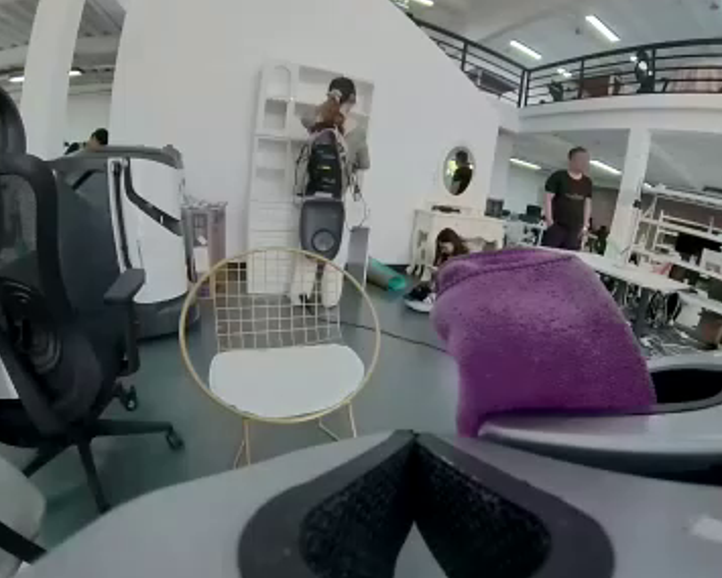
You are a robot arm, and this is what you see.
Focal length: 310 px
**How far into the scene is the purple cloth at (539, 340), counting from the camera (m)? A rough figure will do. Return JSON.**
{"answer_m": 0.1}

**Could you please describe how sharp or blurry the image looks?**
Slightly soft and low-resolution

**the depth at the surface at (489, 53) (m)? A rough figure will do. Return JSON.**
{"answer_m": 4.2}

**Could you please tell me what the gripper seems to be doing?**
The gripper appears to be near a purple cloth, though its exact task isn't clear.

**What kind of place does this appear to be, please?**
An indoor office or workshop space

